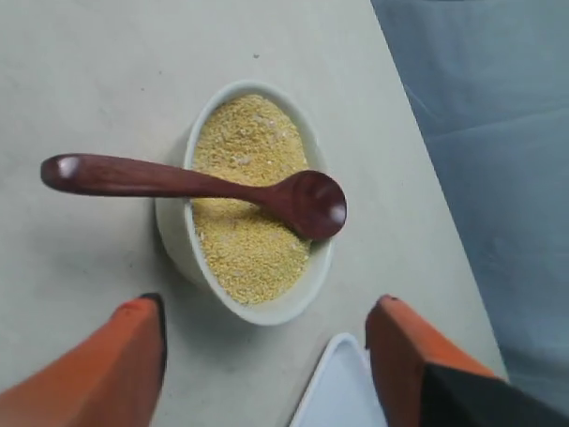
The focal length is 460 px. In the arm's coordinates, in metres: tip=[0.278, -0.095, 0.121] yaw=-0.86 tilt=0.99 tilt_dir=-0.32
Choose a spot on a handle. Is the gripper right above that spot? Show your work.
Handle: at (82, 174)
Going straight down, the gripper lands at: (33, 294)
Gap right in the picture ≈ -0.011 m (as if seen from straight overhead; perspective puts the point's pixel right of the landing spot)
Gap up in the picture ≈ 0.045 m
Picture right, in the arm's axes = (cos(yaw), sin(yaw)) = (cos(-0.86), sin(-0.86)) = (0.652, -0.758)
Picture up, in the arm's axes = (-sin(yaw), cos(yaw)) = (0.758, 0.652)
Move = gap right × picture right + gap up × picture up = -0.011 × (0.652, -0.758) + 0.045 × (0.758, 0.652) = (0.027, 0.038) m
Target = tip + move = (0.278, -0.095) + (0.027, 0.038) = (0.305, -0.057) m
Distance to move = √(0.027² + 0.038²) = 0.047 m
Lined up (within 0.02 m)? 0.047 ≥ 0.02, so no
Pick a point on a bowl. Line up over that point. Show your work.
Bowl: at (173, 211)
Going straight down, the gripper lands at: (33, 294)
Gap right in the picture ≈ 0.041 m
Gap up in the picture ≈ 0.036 m
Picture right, in the arm's axes = (cos(yaw), sin(yaw)) = (cos(-0.86), sin(-0.86)) = (0.652, -0.758)
Picture up, in the arm's axes = (-sin(yaw), cos(yaw)) = (0.758, 0.652)
Move = gap right × picture right + gap up × picture up = 0.041 × (0.652, -0.758) + 0.036 × (0.758, 0.652) = (0.054, -0.008) m
Target = tip + move = (0.278, -0.095) + (0.054, -0.008) = (0.332, -0.103) m
Distance to move = √(0.054² + (-0.008)²) = 0.055 m
Lined up before moving (within 0.02 m)? 0.055 ≥ 0.02, so no
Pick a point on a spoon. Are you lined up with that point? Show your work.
Spoon: at (307, 199)
Going straight down, the gripper lands at: (33, 294)
Gap right in the picture ≈ 0.123 m
Gap up in the picture ≈ 0.047 m
Picture right, in the arm's axes = (cos(yaw), sin(yaw)) = (cos(-0.86), sin(-0.86)) = (0.652, -0.758)
Picture up, in the arm's axes = (-sin(yaw), cos(yaw)) = (0.758, 0.652)
Move = gap right × picture right + gap up × picture up = 0.123 × (0.652, -0.758) + 0.047 × (0.758, 0.652) = (0.116, -0.063) m
Target = tip + move = (0.278, -0.095) + (0.116, -0.063) = (0.394, -0.158) m
Distance to move = √(0.116² + (-0.063)²) = 0.132 m
Lined up (within 0.02 m)? 0.132 ≥ 0.02, so no
